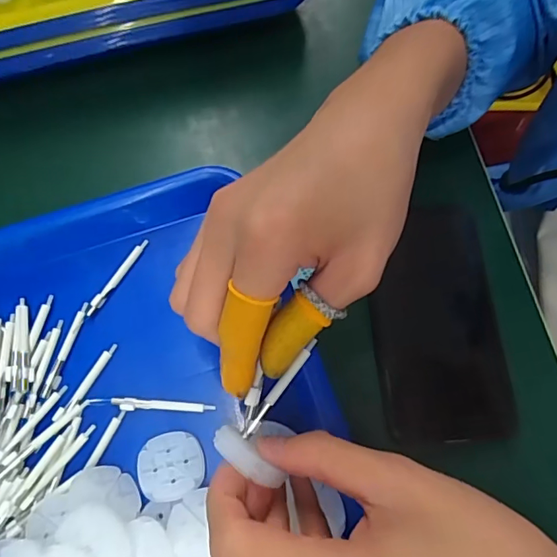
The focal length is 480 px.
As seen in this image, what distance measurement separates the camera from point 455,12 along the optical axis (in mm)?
261

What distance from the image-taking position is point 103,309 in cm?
29.8

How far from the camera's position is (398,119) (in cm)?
21.2

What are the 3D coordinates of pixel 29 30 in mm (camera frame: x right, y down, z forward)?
(-162, -161, 315)

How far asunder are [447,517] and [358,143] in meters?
0.145

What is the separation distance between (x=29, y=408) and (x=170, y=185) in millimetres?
158

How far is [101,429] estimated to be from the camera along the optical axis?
270 mm

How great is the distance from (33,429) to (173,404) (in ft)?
0.257

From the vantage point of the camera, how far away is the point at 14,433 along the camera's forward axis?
0.267 m

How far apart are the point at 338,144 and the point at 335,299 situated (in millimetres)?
66

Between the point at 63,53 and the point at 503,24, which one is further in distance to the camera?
the point at 63,53

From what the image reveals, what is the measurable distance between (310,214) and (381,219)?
33 mm

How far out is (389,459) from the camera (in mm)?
198

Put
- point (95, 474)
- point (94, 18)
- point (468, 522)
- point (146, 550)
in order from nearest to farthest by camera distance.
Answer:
point (468, 522) < point (146, 550) < point (95, 474) < point (94, 18)

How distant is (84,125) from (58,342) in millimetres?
182

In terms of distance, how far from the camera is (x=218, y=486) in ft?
0.617

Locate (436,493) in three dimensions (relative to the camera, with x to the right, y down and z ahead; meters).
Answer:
(0.059, 0.081, 0.181)

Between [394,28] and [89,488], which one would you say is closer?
[89,488]

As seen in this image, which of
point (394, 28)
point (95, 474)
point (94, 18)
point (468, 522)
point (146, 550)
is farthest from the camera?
point (94, 18)

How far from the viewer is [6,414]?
27.0 centimetres

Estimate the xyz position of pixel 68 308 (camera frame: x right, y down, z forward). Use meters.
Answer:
(-0.131, 0.019, 0.299)

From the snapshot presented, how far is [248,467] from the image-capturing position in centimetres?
20.5

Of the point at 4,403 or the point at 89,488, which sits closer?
the point at 89,488
